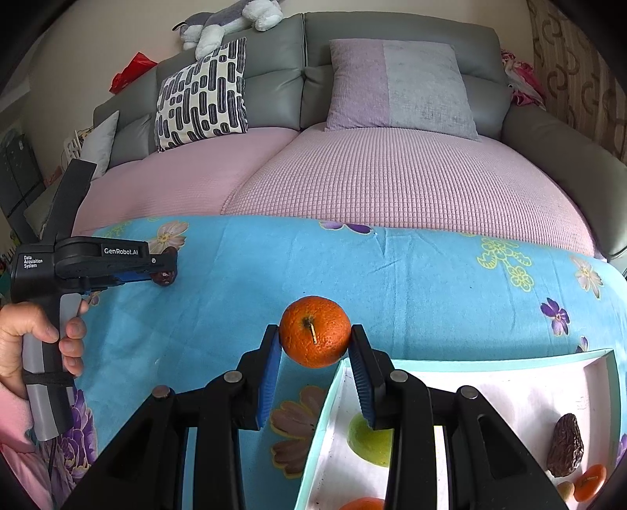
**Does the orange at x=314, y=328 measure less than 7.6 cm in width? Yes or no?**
Yes.

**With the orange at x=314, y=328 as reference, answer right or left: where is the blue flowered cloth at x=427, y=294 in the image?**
right

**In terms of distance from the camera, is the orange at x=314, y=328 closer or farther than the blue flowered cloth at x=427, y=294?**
closer

